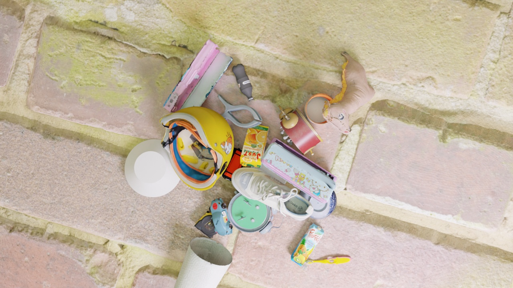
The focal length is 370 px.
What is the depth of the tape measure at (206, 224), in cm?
109.6
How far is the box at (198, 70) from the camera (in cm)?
104.8
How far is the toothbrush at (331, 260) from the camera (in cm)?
108.5
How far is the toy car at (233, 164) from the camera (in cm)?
107.3
